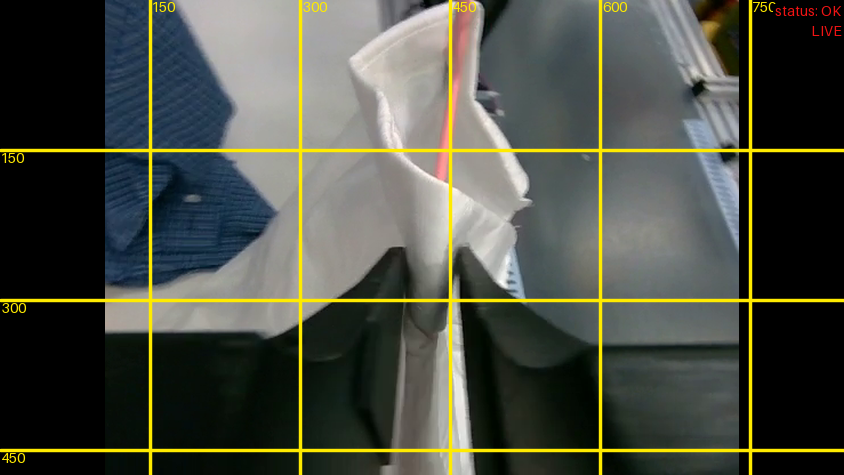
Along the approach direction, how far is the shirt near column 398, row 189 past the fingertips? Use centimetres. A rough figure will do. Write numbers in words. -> One centimetre
